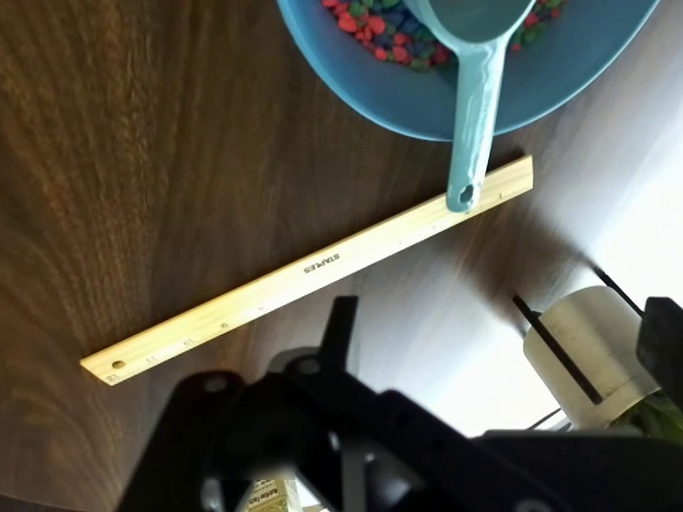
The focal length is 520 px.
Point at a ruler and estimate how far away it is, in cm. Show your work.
Location: (318, 267)
Edges: (92, 375), (533, 171)
Size in the image = √((533 − 92)² + (375 − 171)²) = 486 px
Real size ≈ 31.3 cm
Depth = focal length × real size / size in the image = 520 × 31.3 / 486 = 33.5 cm
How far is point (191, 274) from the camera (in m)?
0.309
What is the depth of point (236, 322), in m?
0.342
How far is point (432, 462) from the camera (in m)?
0.080
